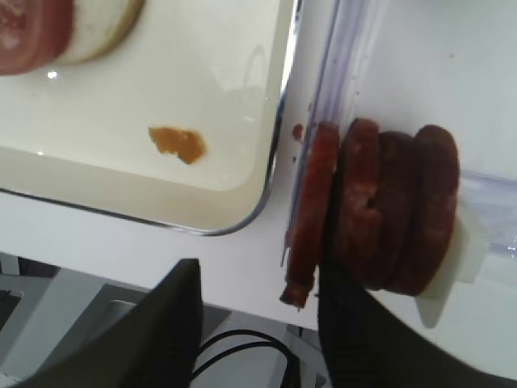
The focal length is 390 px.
Depth-wise, along the approach, the tray at x=202, y=66 lies in front of the fingers by 0.074 m.
Measured at the fingertips, my distance to the tomato slice at x=35, y=26 is 0.127 m.
To center on the tray at x=202, y=66, the arm must translate left.
Relative to where the jaws point in the wrist view, the tray at x=202, y=66 is 0.058 m up.
